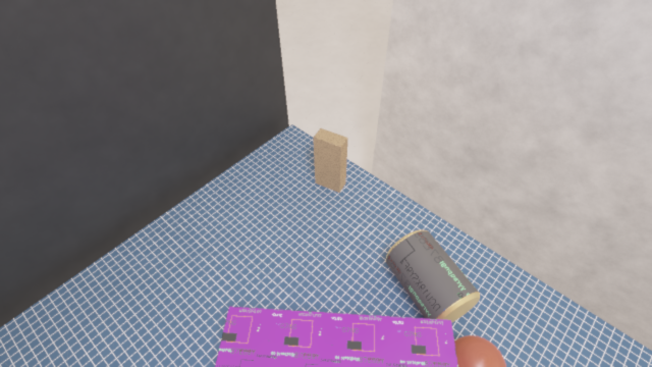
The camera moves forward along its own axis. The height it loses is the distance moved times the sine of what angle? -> Around 50 deg.
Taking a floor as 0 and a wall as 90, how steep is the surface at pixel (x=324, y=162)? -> Around 90 deg.
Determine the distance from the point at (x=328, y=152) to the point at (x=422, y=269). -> Around 223 mm.
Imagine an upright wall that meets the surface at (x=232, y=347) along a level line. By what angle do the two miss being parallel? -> Around 90 deg.
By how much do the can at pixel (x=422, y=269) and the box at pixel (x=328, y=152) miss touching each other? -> Around 153 mm.
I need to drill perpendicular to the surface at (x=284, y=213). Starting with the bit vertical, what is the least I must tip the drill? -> Around 0 deg.
